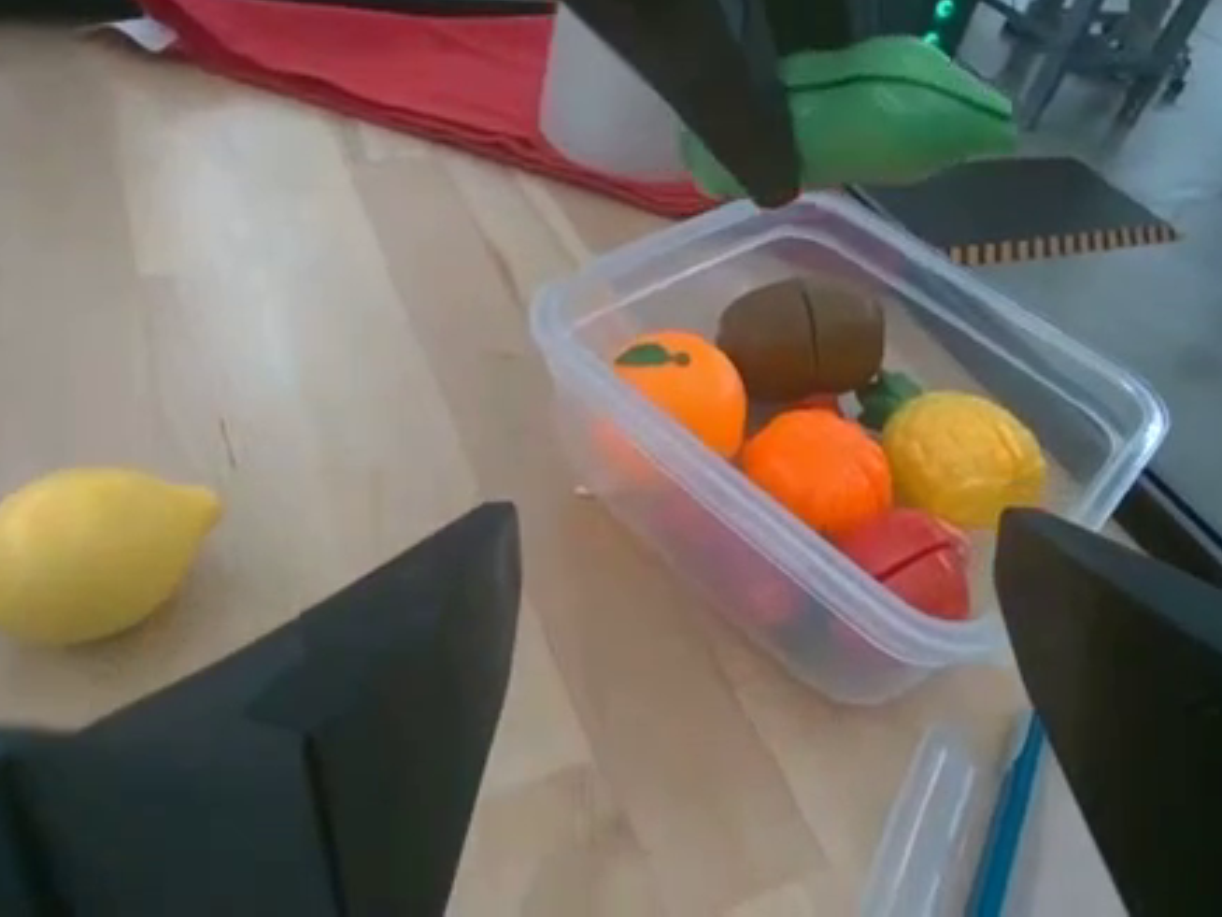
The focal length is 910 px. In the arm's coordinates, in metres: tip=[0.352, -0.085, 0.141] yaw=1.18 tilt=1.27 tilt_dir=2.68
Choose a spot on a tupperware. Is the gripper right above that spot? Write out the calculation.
Tupperware: at (1080, 427)
Going straight down, the gripper lands: below the image
Error right in the image ≈ 0.173 m
Error up in the image ≈ 0.187 m
Image right, in the arm's axes = (cos(yaw), sin(yaw)) = (cos(1.18), sin(1.18)) = (0.381, 0.925)
Image up, in the arm's axes = (-sin(yaw), cos(yaw)) = (-0.925, 0.381)
Move = error right * image right + error up * image up = 0.173 * (0.381, 0.925) + 0.187 * (-0.925, 0.381) = (-0.107, 0.231) m
Target = tip + move = (0.352, -0.085) + (-0.107, 0.231) = (0.245, 0.146) m
Distance to move = sqrt((-0.107)^2 + 0.231^2) = 0.255 m
Lined up (within 0.02 m)? 0.255 >= 0.02, so no
